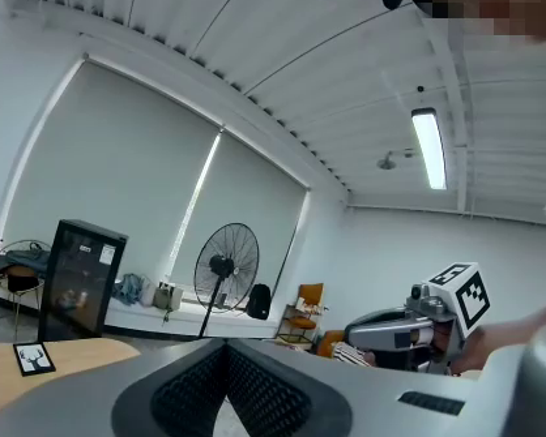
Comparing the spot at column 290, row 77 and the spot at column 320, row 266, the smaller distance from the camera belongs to the spot at column 290, row 77.
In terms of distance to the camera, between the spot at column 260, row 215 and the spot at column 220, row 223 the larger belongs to the spot at column 260, row 215.
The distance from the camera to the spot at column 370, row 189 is 10.0 feet.
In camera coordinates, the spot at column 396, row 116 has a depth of 5.5 feet.
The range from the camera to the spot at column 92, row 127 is 3.9 feet.
